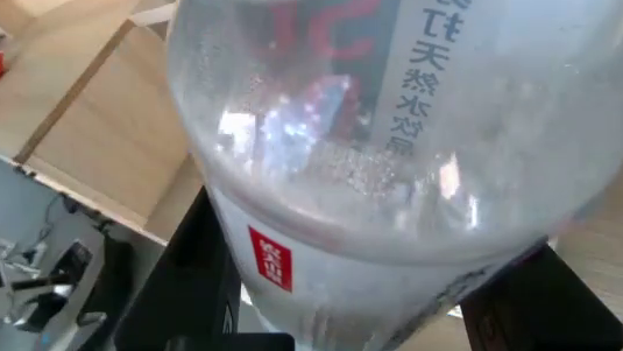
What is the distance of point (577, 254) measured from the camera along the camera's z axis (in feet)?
1.203

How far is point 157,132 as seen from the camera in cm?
78.9

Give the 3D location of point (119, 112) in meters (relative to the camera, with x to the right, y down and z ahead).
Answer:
(-0.378, -0.124, 0.725)

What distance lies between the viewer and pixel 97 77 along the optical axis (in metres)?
0.688

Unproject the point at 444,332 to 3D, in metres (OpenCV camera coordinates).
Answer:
(0.137, 0.163, 0.392)

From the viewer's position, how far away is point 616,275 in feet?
1.123

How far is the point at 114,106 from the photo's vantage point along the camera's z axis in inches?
28.29

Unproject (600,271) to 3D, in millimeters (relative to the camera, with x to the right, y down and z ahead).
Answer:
(266, 88, 350)

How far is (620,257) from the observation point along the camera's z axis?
1.141 ft

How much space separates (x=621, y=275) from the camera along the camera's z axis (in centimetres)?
34.0

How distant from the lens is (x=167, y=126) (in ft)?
2.631

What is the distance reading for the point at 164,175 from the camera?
0.816 meters
